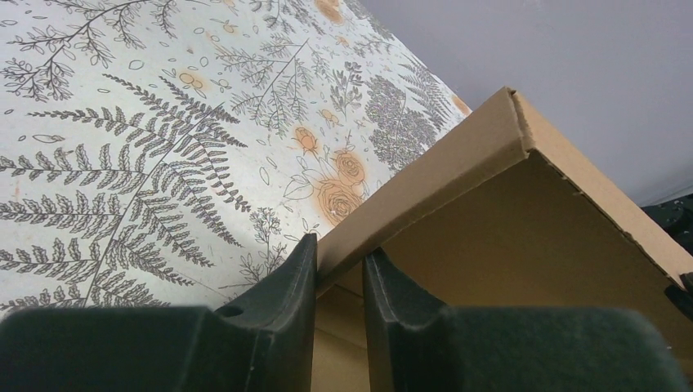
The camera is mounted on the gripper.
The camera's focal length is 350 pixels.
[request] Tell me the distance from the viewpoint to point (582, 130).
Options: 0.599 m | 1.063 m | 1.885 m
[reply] 0.599 m
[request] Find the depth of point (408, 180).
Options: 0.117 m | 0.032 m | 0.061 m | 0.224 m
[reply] 0.117 m
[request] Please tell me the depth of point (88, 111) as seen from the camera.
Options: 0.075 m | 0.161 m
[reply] 0.161 m
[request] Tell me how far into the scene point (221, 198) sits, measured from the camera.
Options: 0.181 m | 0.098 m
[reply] 0.181 m
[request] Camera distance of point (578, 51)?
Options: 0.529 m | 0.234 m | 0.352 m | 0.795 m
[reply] 0.529 m
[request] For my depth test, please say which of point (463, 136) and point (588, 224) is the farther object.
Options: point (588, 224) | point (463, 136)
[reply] point (588, 224)
